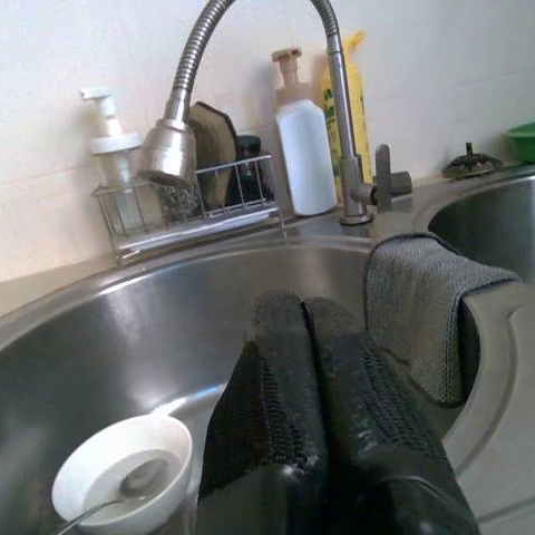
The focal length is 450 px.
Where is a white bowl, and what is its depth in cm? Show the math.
Position in the image: (123, 470)
Opposite edges: (57, 473), (191, 473)
Apparent size = 191 - 57 = 134 px
Physical size ≈ 10.7 cm
Depth = focal length × physical size / apparent size = 450 × 10.7 / 134 = 35.9 cm
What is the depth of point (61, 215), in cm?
51.7
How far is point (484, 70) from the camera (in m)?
0.597
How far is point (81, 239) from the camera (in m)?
0.530
